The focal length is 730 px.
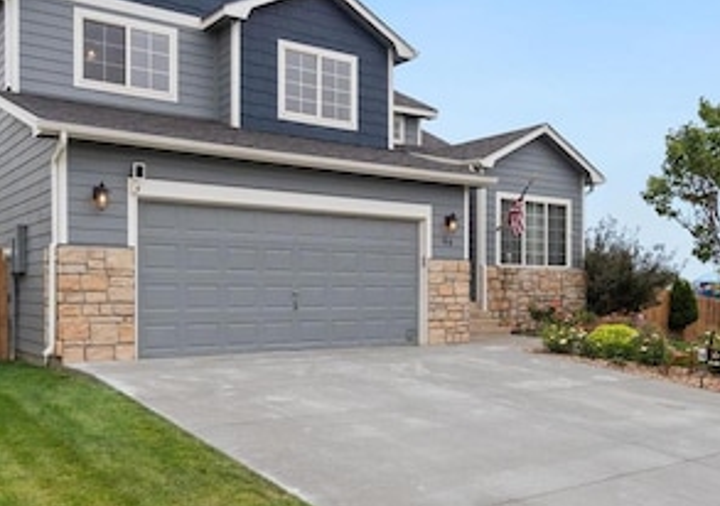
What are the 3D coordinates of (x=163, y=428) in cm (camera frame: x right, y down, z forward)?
(-165, 149, 611)

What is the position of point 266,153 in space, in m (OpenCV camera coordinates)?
(-1.34, -1.41, 10.98)

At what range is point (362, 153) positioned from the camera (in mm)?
12631

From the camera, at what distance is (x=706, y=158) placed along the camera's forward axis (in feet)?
37.0

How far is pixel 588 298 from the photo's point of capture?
58.9 feet

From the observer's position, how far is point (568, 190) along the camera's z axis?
18632 mm

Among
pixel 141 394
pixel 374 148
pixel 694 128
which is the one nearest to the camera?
pixel 141 394

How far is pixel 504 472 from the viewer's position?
5.23 metres

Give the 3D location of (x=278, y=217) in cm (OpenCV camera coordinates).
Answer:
(-123, -50, 1141)

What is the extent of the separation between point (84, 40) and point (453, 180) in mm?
6387

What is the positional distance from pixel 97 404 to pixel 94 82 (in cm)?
686

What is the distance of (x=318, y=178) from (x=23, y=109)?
4.18 meters

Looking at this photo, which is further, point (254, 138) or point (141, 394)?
point (254, 138)

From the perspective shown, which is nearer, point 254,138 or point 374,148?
point 254,138

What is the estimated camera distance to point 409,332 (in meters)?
12.6

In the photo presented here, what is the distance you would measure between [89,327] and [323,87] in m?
6.47

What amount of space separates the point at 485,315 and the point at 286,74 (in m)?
6.66

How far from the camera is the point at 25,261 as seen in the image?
425 inches

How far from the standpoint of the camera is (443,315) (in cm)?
1294

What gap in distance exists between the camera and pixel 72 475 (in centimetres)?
488

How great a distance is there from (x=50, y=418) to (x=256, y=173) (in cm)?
551

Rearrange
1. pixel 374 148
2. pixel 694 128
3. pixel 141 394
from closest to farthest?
pixel 141 394 < pixel 694 128 < pixel 374 148
